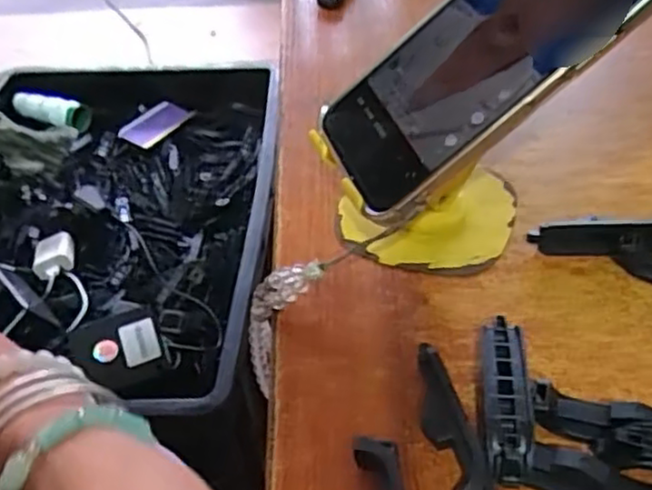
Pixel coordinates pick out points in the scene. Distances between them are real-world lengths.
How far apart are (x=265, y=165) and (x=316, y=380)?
0.594 m

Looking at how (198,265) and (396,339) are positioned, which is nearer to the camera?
(396,339)

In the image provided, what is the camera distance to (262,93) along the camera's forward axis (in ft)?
3.374

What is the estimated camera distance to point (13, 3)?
6.721 feet

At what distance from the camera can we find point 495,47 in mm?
304

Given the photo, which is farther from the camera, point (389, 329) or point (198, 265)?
point (198, 265)

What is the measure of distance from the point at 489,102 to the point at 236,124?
789 millimetres

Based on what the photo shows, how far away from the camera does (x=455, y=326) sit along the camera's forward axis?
31.8 centimetres

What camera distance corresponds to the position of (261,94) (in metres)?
1.031

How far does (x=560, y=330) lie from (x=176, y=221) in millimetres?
662

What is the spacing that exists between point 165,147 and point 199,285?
11.22 inches

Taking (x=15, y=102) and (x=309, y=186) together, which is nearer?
(x=309, y=186)

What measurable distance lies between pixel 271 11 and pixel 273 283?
160.3cm

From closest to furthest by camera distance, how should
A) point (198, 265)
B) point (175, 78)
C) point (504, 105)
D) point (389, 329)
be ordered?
1. point (504, 105)
2. point (389, 329)
3. point (198, 265)
4. point (175, 78)

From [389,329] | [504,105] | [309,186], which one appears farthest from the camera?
[309,186]

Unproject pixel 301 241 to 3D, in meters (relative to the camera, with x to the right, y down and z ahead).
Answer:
(-0.012, -0.002, 0.373)

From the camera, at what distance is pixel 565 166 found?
1.300 ft

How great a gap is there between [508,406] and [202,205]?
693 mm

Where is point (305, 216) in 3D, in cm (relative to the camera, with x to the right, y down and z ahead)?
(-1.1, -1.5, 38.3)

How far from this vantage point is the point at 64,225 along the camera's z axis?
2.872 feet

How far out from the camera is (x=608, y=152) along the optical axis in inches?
15.88

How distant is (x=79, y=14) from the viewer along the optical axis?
74.05 inches

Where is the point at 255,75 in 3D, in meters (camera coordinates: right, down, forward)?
(-0.101, -0.246, 1.030)
